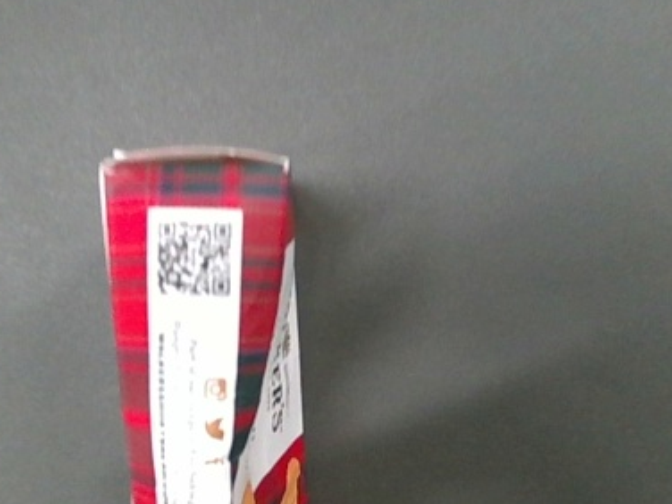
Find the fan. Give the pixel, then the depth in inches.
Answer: Fan not visible
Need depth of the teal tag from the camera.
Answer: Not in the image
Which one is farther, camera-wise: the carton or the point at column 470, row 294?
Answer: The point at column 470, row 294
